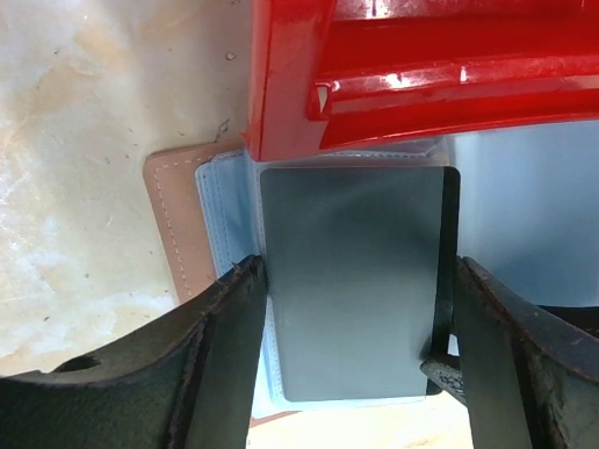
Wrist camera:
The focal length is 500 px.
**Next: the point at (x=34, y=36) or the point at (x=177, y=180), which is closer to the camera? Answer in a sentence.**
Between the point at (x=34, y=36) and the point at (x=177, y=180), the lens is nearest to the point at (x=34, y=36).

**How far away does the point at (x=261, y=314) sit from the point where this was shot (centimetres)? Roughly is fine. Answer in a sentence.**
The z-distance from the camera to the point at (x=261, y=314) is 14 cm.

**camera-to-point at (x=359, y=393) minus camera-to-point at (x=228, y=362) (centimetres)? Roughly is fine. Answer in a sentence.**
Compared with the point at (x=228, y=362), the point at (x=359, y=393) is farther from the lens by 6 cm.

**Measure how far the point at (x=228, y=362) and the point at (x=34, y=36) are from each other. Report lengths in centimetres. Roughly is fine. Answer in a sentence.**
As the crow flies, the point at (x=228, y=362) to the point at (x=34, y=36) is 9 cm.

**Can you tell how far the point at (x=105, y=77) is from the camera (centimetres)? Roughly is fine. Answer in a sentence.**
In this image, the depth of the point at (x=105, y=77) is roughly 13 cm.

**What's the depth to the point at (x=351, y=446) (centimetres)? Roughly is fine. Answer in a sentence.**
The point at (x=351, y=446) appears at a camera distance of 22 cm.

